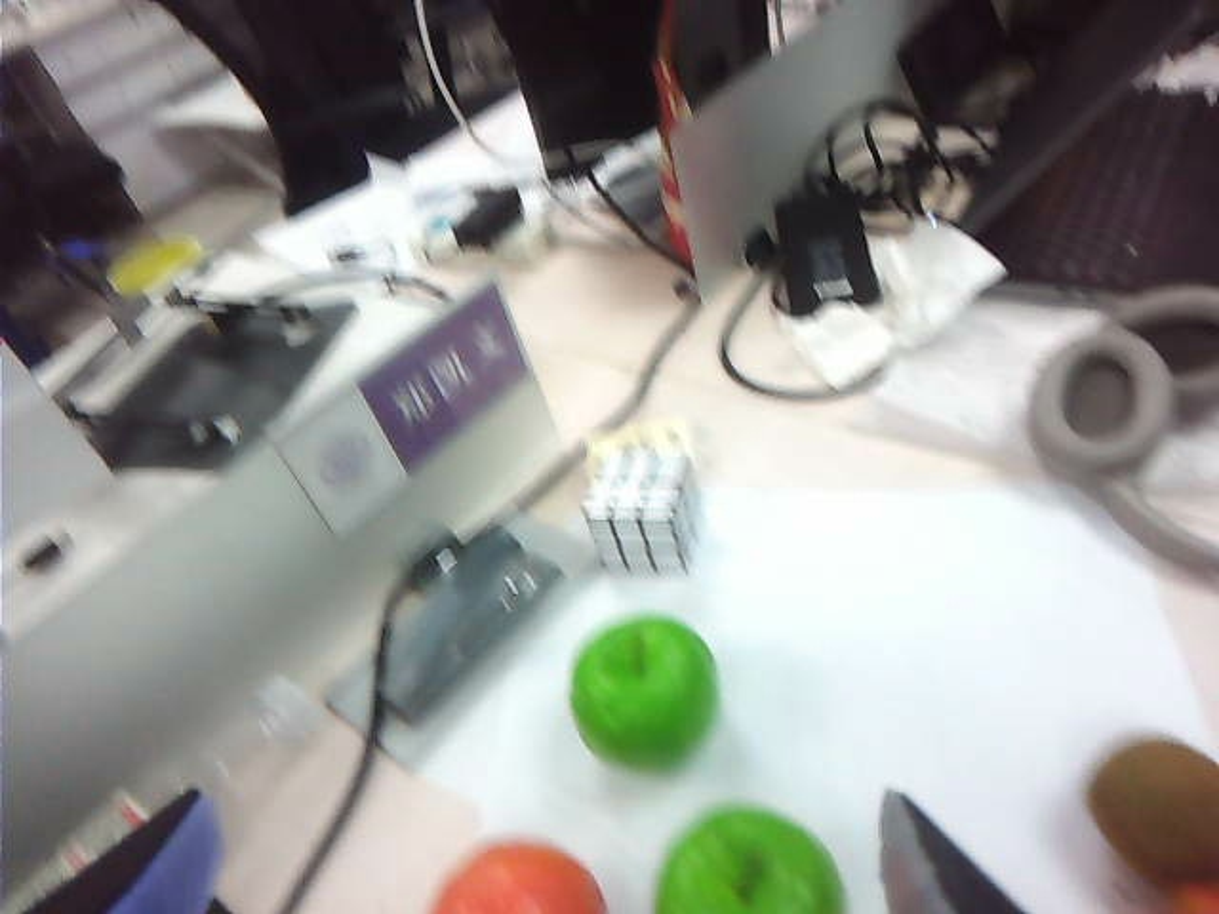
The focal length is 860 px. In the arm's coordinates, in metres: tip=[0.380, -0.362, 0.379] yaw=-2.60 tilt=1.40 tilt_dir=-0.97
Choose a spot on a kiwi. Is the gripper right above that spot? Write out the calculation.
Kiwi: pixel (1153, 794)
Going straight down, the gripper lands: below the image
Gap right in the image ~ 0.144 m
Gap up in the image ~ 0.144 m
Image right, in the arm's axes = (cos(yaw), sin(yaw)) = (cos(-2.60), sin(-2.60)) = (-0.857, -0.516)
Image up, in the arm's axes = (-sin(yaw), cos(yaw)) = (0.516, -0.857)
Move = gap right * image right + gap up * image up = 0.144 * (-0.857, -0.516) + 0.144 * (0.516, -0.857) = (-0.049, -0.198) m
Target = tip + move = (0.380, -0.362) + (-0.049, -0.198) = (0.331, -0.560) m
Length of the move = sqrt((-0.049)**2 + (-0.198)**2) = 0.204 m
Lined up (within 0.02 m)? 0.204 >= 0.02, so no
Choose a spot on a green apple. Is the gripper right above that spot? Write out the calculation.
Green apple: pixel (644, 694)
Going straight down, the gripper lands: below the image
Gap right in the image ~ -0.063 m
Gap up in the image ~ 0.206 m
Image right, in the arm's axes = (cos(yaw), sin(yaw)) = (cos(-2.60), sin(-2.60)) = (-0.857, -0.516)
Image up, in the arm's axes = (-sin(yaw), cos(yaw)) = (0.516, -0.857)
Move = gap right * image right + gap up * image up = -0.063 * (-0.857, -0.516) + 0.206 * (0.516, -0.857) = (0.160, -0.144) m
Target = tip + move = (0.380, -0.362) + (0.160, -0.144) = (0.540, -0.506) m
Length of the move = sqrt(0.160**2 + (-0.144)**2) = 0.215 m
Lined up (within 0.02 m)? 0.215 >= 0.02, so no
